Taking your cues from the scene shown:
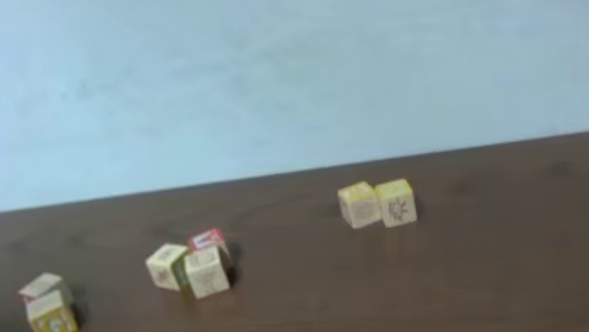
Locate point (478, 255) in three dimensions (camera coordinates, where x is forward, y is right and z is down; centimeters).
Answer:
(42.3, 14.7, 7.1)

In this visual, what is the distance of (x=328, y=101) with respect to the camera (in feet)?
1.976

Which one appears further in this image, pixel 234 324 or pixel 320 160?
pixel 320 160

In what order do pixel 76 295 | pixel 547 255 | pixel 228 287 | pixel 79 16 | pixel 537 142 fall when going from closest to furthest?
pixel 547 255 → pixel 228 287 → pixel 76 295 → pixel 537 142 → pixel 79 16

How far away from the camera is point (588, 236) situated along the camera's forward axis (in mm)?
408

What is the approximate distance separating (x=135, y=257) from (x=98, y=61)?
23.6cm

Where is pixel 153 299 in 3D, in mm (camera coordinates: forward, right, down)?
(484, -124, 118)

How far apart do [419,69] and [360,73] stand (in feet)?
0.200

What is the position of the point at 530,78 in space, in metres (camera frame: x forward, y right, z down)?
(0.543, 0.238, -0.088)

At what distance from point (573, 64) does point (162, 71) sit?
1.425 ft

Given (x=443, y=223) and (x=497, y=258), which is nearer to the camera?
(x=497, y=258)

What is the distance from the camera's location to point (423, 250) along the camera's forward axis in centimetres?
44.6

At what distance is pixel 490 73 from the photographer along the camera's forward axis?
55.0cm

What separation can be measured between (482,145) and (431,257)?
0.648 ft

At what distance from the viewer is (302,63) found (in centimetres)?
59.1

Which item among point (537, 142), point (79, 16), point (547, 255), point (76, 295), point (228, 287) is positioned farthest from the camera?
point (79, 16)

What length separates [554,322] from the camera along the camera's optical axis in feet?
1.115

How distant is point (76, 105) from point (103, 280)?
0.798 feet

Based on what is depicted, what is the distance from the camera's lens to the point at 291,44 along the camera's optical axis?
1.921ft

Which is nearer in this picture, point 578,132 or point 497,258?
point 497,258

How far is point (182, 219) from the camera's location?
61.2 cm

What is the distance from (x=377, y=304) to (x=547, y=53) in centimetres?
31.1

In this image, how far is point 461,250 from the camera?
1.422 feet
